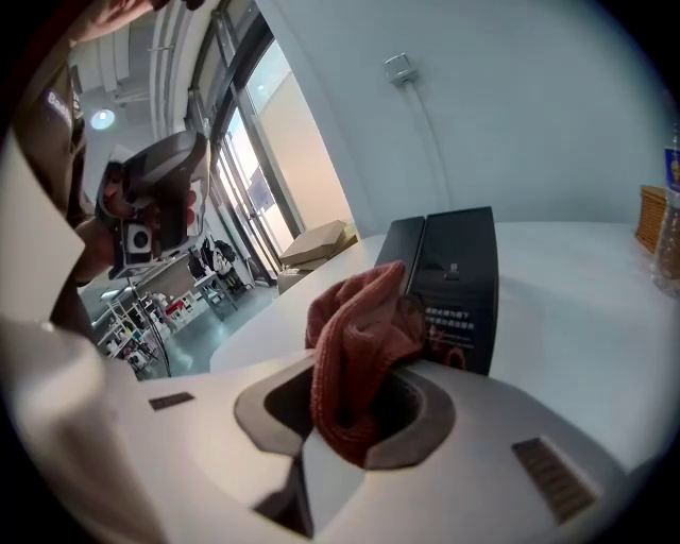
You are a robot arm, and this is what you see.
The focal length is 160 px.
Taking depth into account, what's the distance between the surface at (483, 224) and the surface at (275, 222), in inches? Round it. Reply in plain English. Close to 72 inches.
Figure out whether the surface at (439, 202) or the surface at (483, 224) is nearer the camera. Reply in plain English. The surface at (483, 224) is in front.
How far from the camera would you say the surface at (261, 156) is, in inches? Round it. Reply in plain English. I'd say 45 inches.
